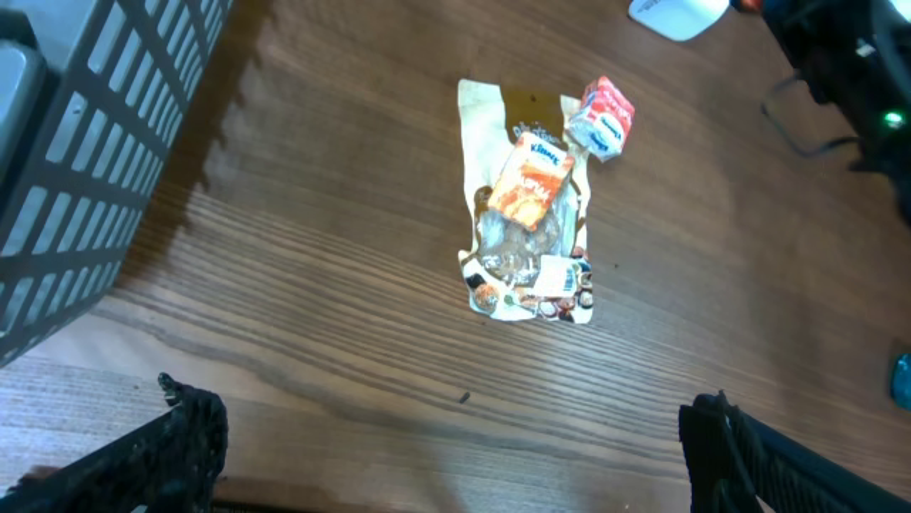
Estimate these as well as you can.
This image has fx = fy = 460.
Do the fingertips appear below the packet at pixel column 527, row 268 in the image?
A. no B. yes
B
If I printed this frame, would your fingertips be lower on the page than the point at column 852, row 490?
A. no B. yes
A
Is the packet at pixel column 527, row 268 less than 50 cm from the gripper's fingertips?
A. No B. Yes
B
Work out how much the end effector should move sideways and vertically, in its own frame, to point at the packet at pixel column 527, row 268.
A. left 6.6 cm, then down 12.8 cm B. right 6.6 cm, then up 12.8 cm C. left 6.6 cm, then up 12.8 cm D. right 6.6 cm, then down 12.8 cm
D
